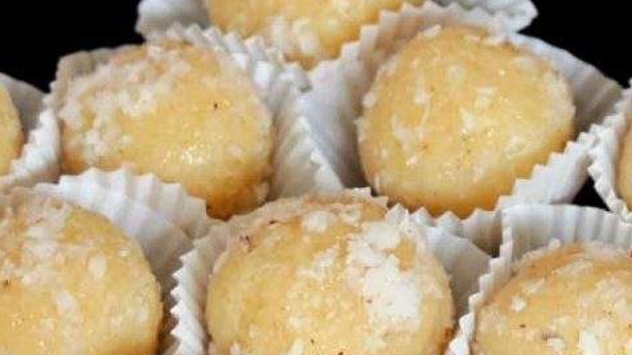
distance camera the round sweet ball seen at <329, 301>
488 mm.

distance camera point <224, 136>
513 mm.

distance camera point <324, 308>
488 mm.

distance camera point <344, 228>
494 mm.

